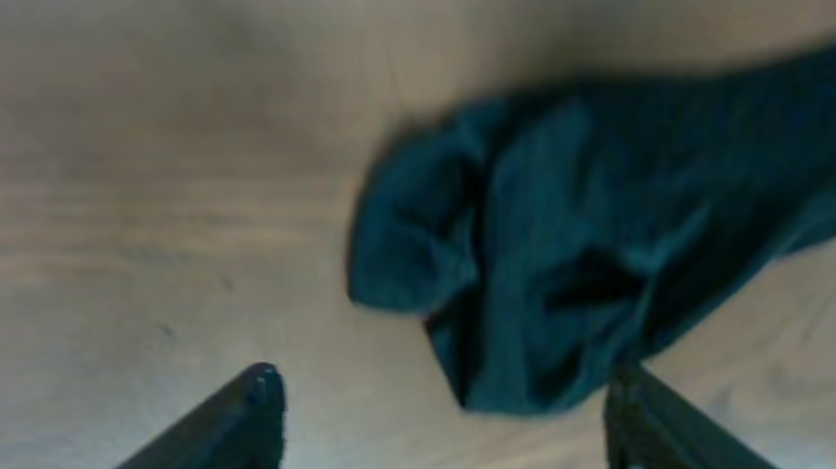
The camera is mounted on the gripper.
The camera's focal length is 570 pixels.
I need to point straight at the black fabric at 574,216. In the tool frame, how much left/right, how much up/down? Right by 9.2 centimetres, down by 10.7 centimetres
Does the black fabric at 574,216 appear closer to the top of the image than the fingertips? Yes
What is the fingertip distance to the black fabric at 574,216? Approx. 29.1 centimetres
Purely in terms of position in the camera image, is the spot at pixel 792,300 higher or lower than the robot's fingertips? Higher
